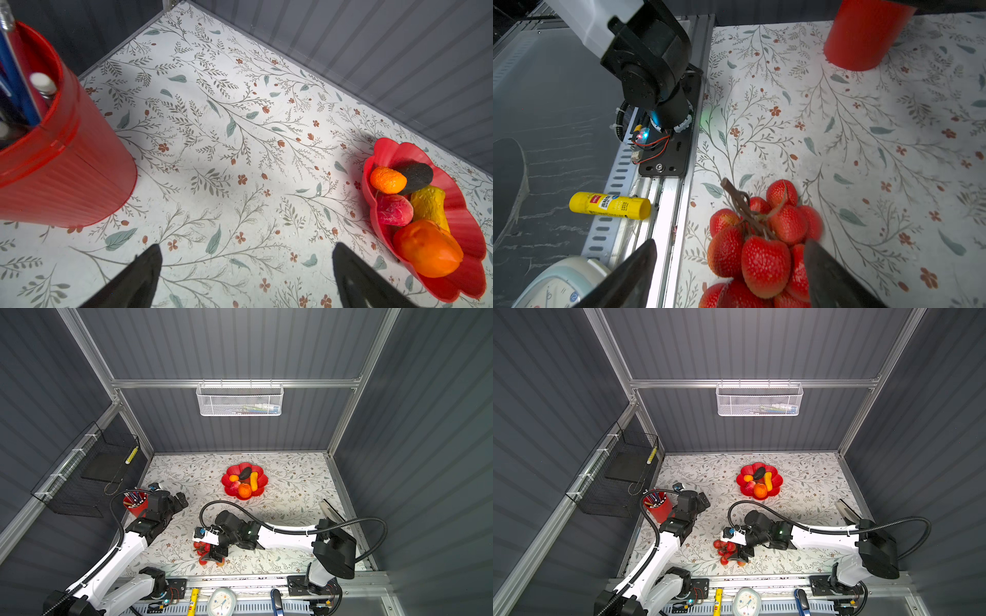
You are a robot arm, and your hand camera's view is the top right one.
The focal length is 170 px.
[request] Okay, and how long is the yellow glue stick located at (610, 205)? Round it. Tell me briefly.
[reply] The longest measurement of the yellow glue stick located at (610, 205) is around 0.10 metres.
